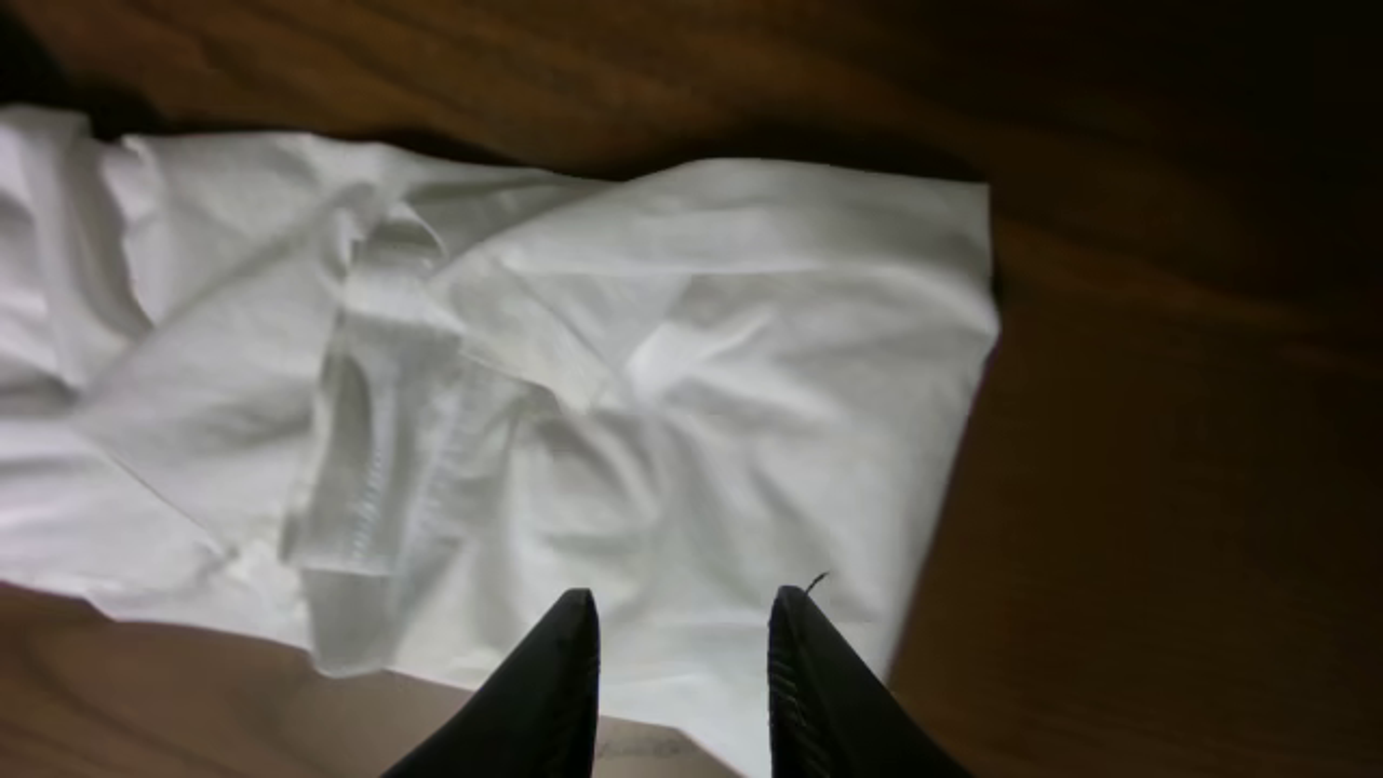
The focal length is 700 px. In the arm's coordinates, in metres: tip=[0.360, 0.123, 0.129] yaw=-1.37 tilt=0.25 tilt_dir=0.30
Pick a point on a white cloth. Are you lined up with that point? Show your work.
White cloth: pixel (534, 379)
Spot straight below the gripper: (698, 416)
Gap right in the picture ≈ -0.054 m
Gap up in the picture ≈ 0.013 m
Picture right, in the arm's axes = (cos(yaw), sin(yaw)) = (cos(-1.37), sin(-1.37)) = (0.199, -0.980)
Picture up, in the arm's axes = (-sin(yaw), cos(yaw)) = (0.980, 0.199)
Move = gap right * picture right + gap up * picture up = -0.054 * (0.199, -0.980) + 0.013 * (0.980, 0.199) = (0.002, 0.056) m
Goal = tip + move = (0.360, 0.123) + (0.002, 0.056) = (0.362, 0.179) m
Length of the move = sqrt(0.002^2 + 0.056^2) = 0.056 m
Lined up (within 0.02 m)? 0.056 >= 0.02, so no
